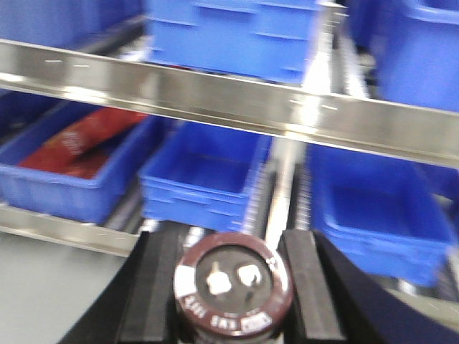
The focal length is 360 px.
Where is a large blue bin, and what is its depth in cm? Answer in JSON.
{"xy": [259, 39], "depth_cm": 62.4}
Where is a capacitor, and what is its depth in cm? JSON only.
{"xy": [233, 288], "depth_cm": 8.8}
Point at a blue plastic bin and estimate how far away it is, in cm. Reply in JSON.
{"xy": [217, 193], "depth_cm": 97.4}
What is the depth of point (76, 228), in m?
1.109
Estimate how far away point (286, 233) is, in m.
0.110
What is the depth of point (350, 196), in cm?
125.1
